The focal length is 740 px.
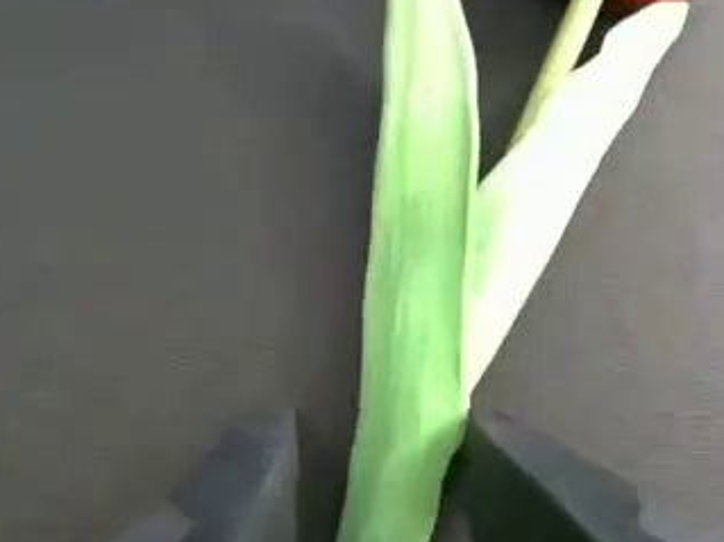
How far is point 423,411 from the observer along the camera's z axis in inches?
3.76

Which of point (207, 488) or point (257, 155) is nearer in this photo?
point (207, 488)

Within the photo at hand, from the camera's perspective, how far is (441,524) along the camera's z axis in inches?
3.89

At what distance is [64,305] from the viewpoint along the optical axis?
10.7cm

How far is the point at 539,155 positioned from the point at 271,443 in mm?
54

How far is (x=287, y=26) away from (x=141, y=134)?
3.1 cm

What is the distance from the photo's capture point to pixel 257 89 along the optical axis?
0.12m

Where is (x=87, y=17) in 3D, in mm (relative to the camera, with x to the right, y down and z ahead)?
(-46, -42, 122)

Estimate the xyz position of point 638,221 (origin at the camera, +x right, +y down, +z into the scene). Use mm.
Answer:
(43, -8, 119)

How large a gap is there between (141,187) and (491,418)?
6.3 cm

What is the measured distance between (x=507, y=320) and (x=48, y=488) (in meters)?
0.07

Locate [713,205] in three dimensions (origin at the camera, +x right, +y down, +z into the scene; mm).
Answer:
(56, -10, 121)

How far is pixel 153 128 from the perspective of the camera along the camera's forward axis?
0.383 feet

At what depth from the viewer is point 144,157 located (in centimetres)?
11.5

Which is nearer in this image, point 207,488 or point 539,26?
point 207,488

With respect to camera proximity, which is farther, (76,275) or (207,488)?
(76,275)

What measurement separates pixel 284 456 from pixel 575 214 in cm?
6.1

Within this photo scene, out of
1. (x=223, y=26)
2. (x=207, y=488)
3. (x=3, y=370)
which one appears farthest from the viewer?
(x=223, y=26)

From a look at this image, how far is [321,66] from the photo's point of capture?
0.402 feet

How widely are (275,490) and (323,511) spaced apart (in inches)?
0.88

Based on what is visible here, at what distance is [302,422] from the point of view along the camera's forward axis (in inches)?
4.11

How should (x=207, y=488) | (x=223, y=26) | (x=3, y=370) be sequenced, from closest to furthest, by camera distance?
(x=207, y=488) → (x=3, y=370) → (x=223, y=26)

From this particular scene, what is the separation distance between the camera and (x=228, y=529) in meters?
0.07
